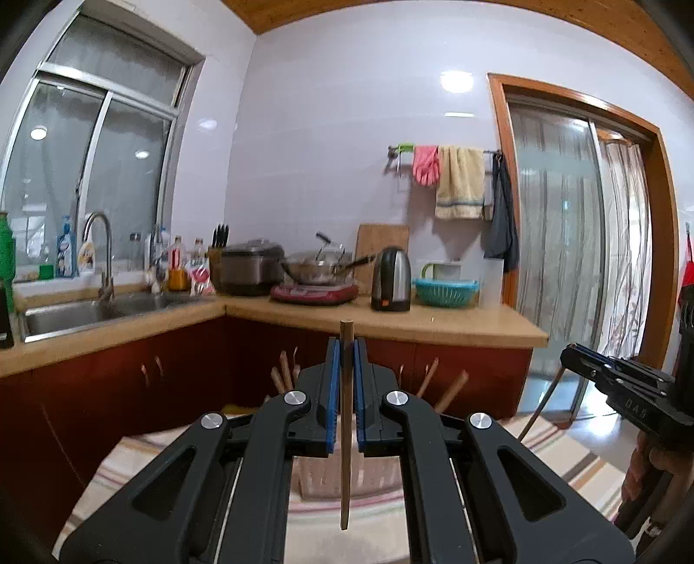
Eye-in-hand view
From where the picture was taken, the pale perforated basket located at column 377, row 477 is about 33.2 cm away.
From where the picture was taken, the spot at column 347, row 95 is about 131.4 cm away.
From where the picture was taken, the spot at column 152, row 193 is about 121.4 cm away.
From where the picture was taken, the spot at column 259, row 145 is about 152.2 cm away.
